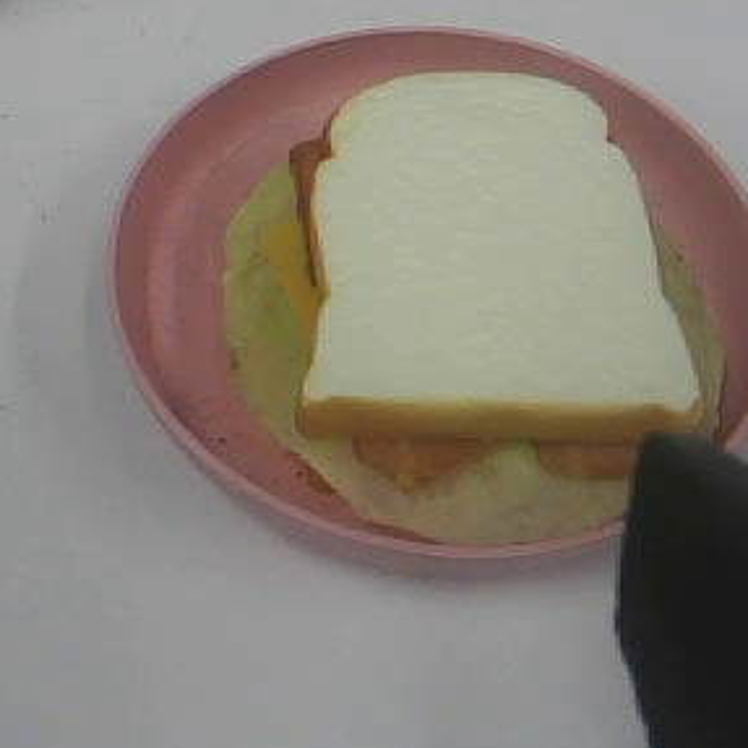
Prompt: I'm trying to figure out if the white-bread sandwich or the pink plate is closer to the camera. Which?
Response: The white-bread sandwich

Prompt: Determine whether the white-bread sandwich is wider than 0.05m.
Response: Yes

